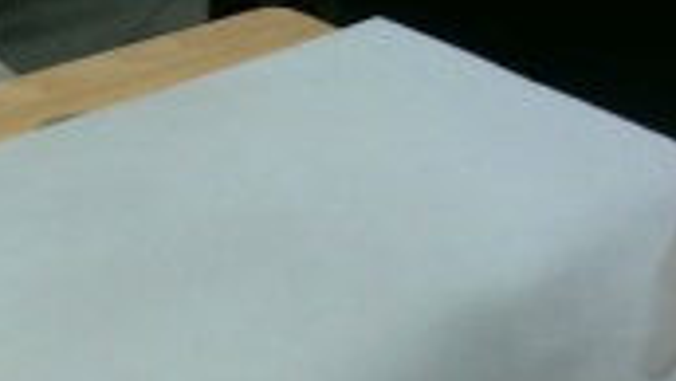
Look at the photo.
Input: Given point (56, 221) and point (56, 355), return the one closer to the camera.
Output: point (56, 355)
Input: closest to cam between point (328, 269) and point (351, 119)?
Output: point (328, 269)
Input: Estimate how far from the lens point (544, 335) is. Answer in cm.
Output: 36.3 cm
Input: Camera distance of point (505, 308)? Answer in cm.
Output: 37.4 cm
Input: In this image, is point (170, 206) over 27 cm away from the camera? Write 1 for yes and 0 for no.
Output: 1
